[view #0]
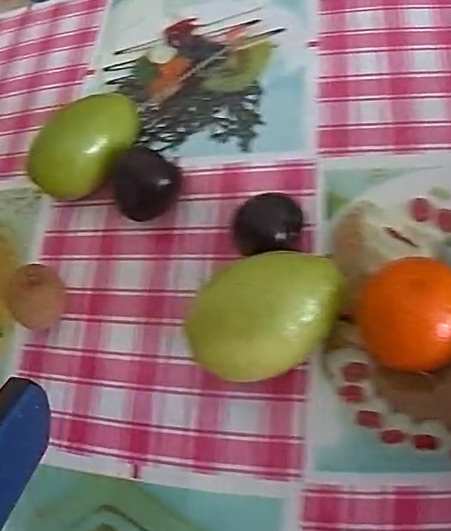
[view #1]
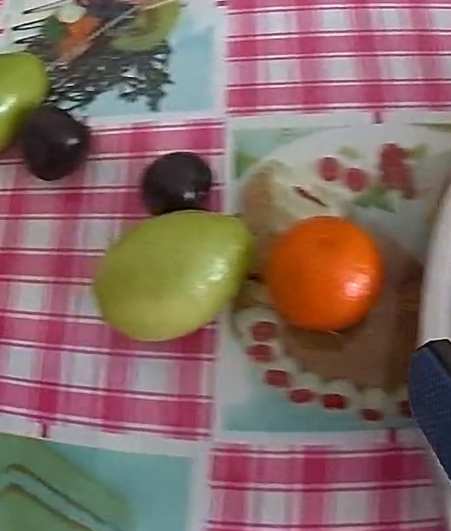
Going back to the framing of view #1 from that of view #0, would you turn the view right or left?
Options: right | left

right

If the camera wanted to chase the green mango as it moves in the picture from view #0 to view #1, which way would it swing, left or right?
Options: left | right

left

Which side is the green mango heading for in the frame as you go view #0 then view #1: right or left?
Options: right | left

left

